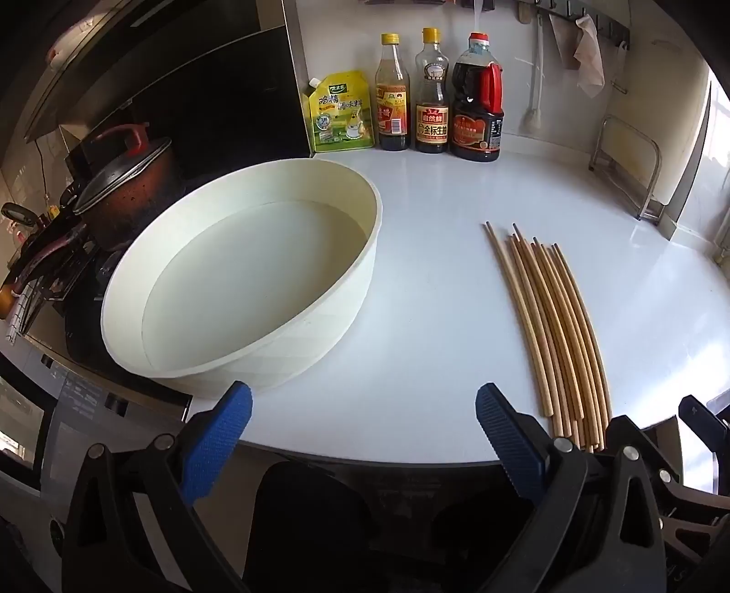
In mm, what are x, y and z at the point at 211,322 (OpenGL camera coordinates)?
(-138, -14, -226)

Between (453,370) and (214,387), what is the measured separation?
0.171 m

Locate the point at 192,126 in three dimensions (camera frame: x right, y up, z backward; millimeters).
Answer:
(-372, 391, -428)

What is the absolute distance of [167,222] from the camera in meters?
0.277

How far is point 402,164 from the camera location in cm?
44.2

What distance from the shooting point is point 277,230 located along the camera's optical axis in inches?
11.82

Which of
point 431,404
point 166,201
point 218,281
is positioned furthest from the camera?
point 166,201

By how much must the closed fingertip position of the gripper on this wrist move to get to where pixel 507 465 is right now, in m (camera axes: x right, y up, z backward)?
(0.050, -0.020, 0.055)

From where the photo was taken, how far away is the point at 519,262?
26.6 cm

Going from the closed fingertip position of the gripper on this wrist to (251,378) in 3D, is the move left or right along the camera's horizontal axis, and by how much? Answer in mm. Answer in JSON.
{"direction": "left", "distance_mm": 70}

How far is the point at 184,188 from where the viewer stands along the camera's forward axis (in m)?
0.346

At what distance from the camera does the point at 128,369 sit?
0.425 feet

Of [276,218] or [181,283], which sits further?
[276,218]

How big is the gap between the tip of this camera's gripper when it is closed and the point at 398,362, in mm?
89

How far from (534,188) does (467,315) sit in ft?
1.048

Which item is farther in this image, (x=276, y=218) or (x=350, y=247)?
(x=276, y=218)

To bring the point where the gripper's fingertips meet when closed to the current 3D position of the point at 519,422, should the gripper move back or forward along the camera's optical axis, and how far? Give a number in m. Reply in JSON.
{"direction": "back", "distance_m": 0.054}

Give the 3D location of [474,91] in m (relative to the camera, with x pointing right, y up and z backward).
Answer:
(0.192, 0.372, -0.351)

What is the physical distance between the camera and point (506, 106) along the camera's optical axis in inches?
16.62

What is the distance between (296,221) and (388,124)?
0.989ft

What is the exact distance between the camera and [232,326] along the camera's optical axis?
0.723 feet

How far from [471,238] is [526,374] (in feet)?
0.562

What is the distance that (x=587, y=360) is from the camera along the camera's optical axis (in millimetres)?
187

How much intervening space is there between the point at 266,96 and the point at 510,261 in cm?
50.5

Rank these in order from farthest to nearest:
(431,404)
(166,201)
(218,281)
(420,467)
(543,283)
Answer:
(166,201), (218,281), (543,283), (431,404), (420,467)

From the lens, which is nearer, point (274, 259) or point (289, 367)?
point (289, 367)

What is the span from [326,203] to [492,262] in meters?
0.203
